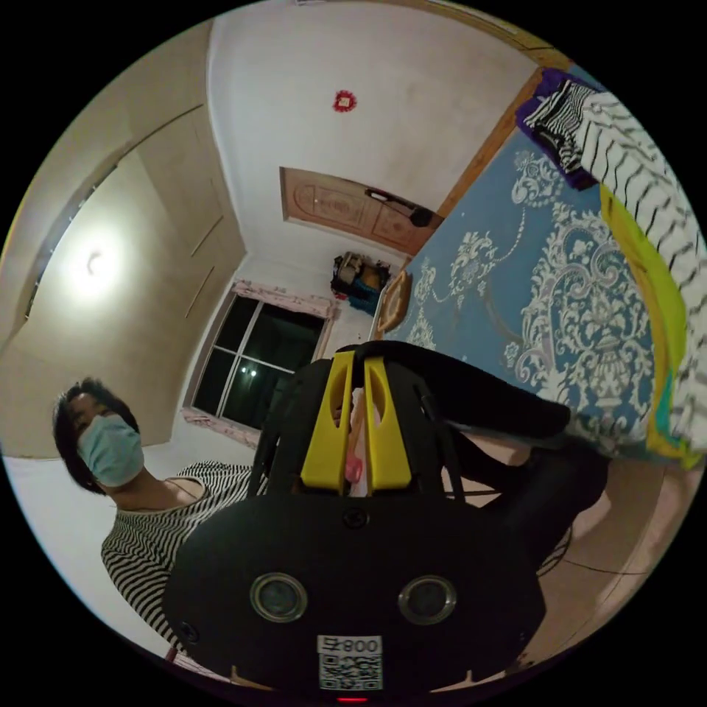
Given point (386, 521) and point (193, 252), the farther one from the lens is point (193, 252).
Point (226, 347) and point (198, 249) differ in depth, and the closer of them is point (198, 249).
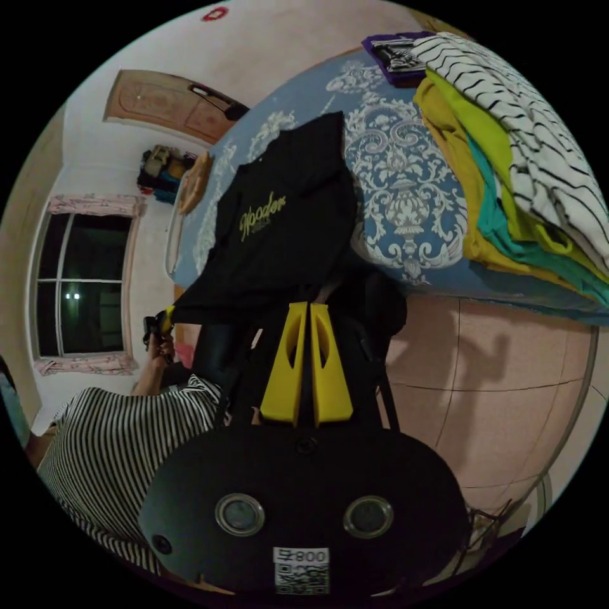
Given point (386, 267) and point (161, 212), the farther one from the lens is point (161, 212).
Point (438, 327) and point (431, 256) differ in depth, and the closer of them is point (431, 256).
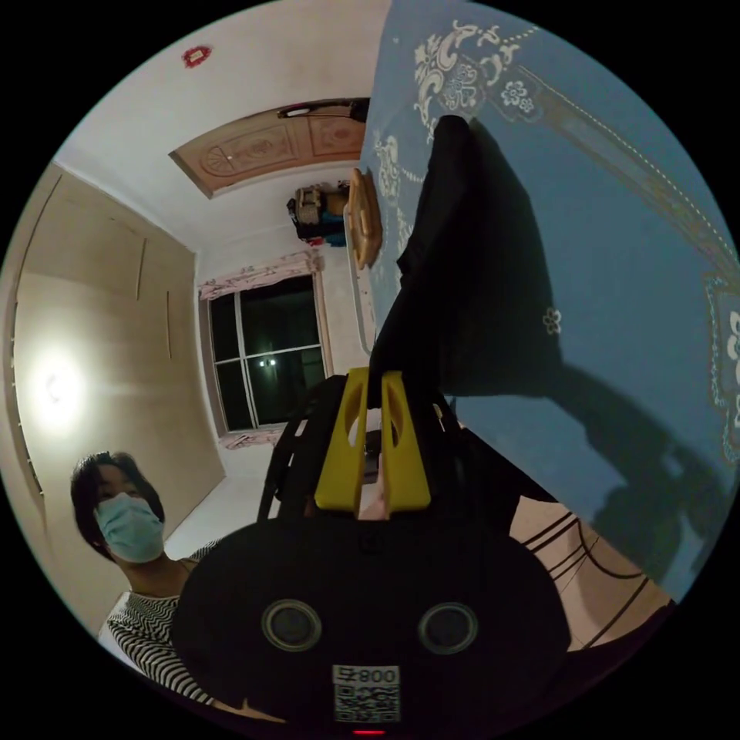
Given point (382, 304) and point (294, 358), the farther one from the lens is point (294, 358).
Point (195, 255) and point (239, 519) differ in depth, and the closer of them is point (239, 519).
